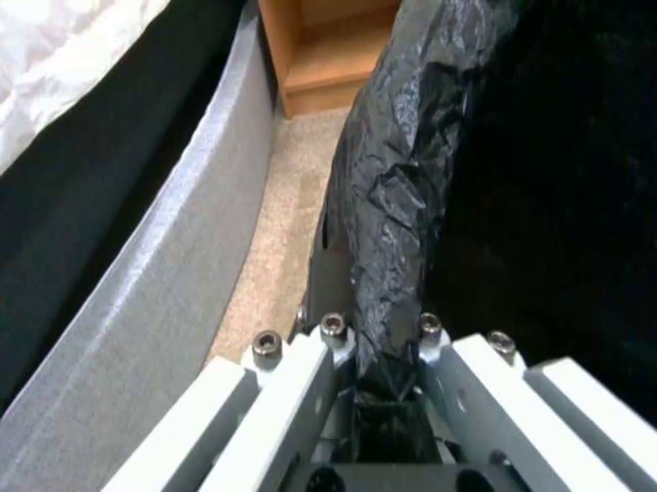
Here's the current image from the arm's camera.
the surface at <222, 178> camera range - 22.1 in
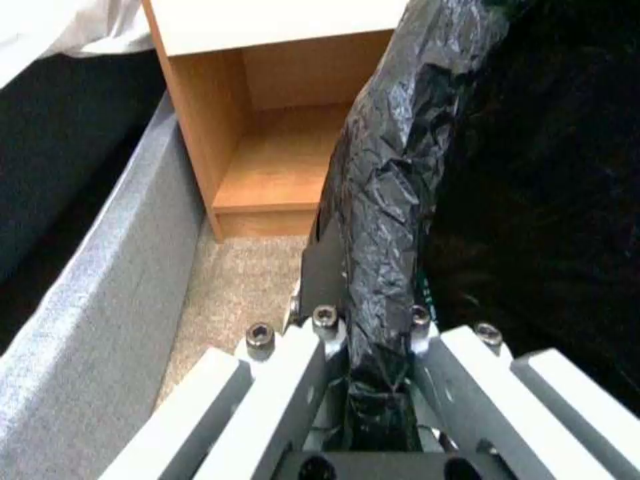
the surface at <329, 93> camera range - 32.0 in
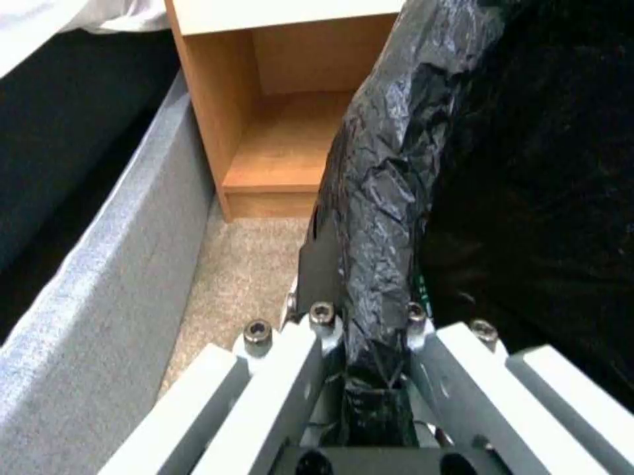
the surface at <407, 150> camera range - 3.9 in
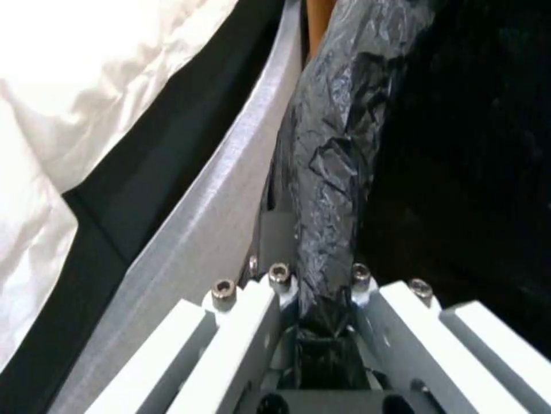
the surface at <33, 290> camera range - 8.7 in
